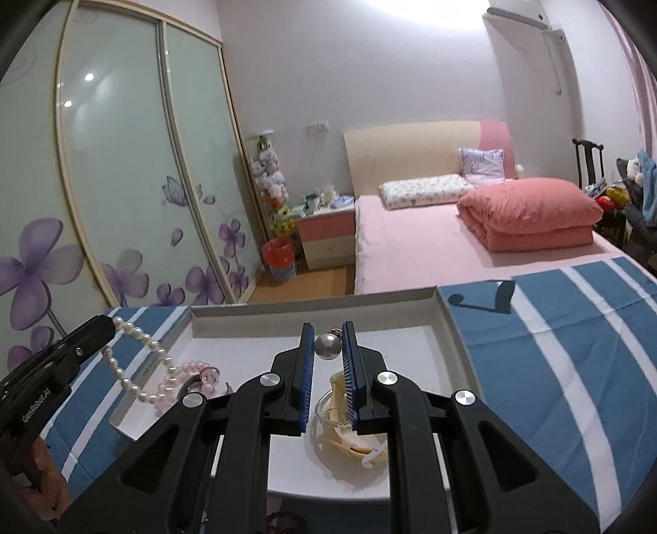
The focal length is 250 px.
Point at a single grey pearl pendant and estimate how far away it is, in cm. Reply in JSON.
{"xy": [327, 346], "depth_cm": 11.8}
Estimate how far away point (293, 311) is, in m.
0.298
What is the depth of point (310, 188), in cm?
211.6
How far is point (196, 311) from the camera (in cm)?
32.2
